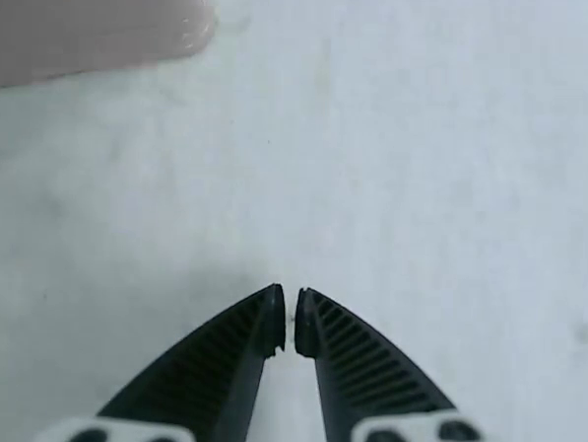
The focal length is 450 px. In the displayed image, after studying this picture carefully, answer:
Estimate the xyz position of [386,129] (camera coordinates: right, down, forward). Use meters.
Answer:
(0.040, -0.039, 0.194)

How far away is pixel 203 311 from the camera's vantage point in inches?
6.75

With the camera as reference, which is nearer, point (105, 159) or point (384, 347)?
point (384, 347)

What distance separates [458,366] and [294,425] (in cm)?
6.7

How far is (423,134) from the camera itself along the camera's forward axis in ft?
0.639

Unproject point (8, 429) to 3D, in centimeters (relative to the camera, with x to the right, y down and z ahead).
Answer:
(-10.1, 7.4, 15.8)

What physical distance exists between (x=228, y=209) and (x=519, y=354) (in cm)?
12.9

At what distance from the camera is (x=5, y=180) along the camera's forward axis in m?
0.178

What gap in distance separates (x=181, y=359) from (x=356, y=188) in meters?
0.111

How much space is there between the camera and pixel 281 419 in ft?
0.539

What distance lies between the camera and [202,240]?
177 millimetres

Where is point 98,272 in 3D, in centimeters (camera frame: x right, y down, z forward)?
(-7.5, 2.0, 17.2)

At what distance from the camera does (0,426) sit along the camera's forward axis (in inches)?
6.23

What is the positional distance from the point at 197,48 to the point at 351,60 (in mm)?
68

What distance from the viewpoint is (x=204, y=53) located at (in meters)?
0.196

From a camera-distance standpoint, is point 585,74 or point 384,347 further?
point 585,74

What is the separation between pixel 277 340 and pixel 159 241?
74mm

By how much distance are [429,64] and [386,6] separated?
34 millimetres

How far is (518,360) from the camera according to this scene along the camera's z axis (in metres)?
0.177

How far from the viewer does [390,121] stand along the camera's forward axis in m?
0.194

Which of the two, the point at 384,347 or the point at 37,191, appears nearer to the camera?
the point at 384,347
